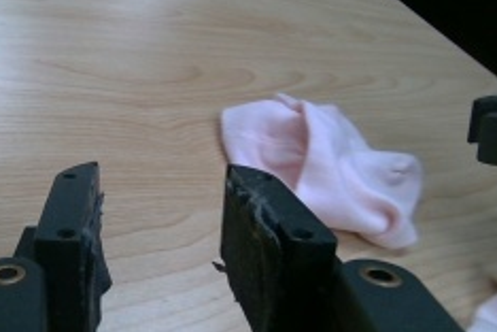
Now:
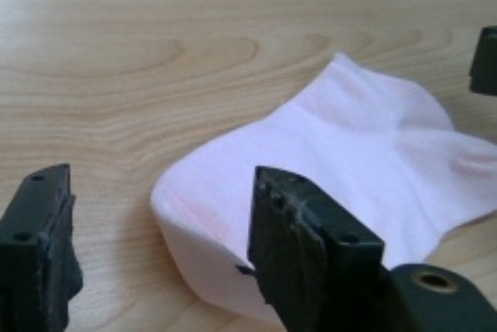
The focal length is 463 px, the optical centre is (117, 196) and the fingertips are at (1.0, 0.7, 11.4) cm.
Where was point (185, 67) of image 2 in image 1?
[203, 82]
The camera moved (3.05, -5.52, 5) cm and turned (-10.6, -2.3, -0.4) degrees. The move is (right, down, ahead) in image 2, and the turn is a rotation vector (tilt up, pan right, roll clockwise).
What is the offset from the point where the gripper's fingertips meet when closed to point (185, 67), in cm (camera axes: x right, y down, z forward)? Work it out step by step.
In image 1: (203, 82)
Lens distortion: small
With the camera's turn undone = (203, 82) rotated by (10.6, 2.3, 0.4) degrees = (230, -15)
Disparity in y = -15 − 67 = -82 px
Pixels from centre = -15 − 196 = -211 px
Depth = (focal length × move down − pixels from centre × move ahead) / disparity = (463 × (-5.52) − (-211) × 5) / (-82) = (-2555.76 − (-1055)) / (-82) = -1500.76 / (-82) = 18.3 cm
Right of the camera = (x − centre x) × depth / focal length = (185 − 117) × 18.3 / 463 = 2.7 cm
Down from the camera = (y − centre y) × depth / focal length = (67 − 196) × 18.3 / 463 = -5.1 cm
From the fingertips = (right, down, depth) − fingertips = (2.7, -5.1, 18.3) − (1.0, 0.7, 11.4) = (1.7, -5.8, 6.9) cm
Between the fingers? no
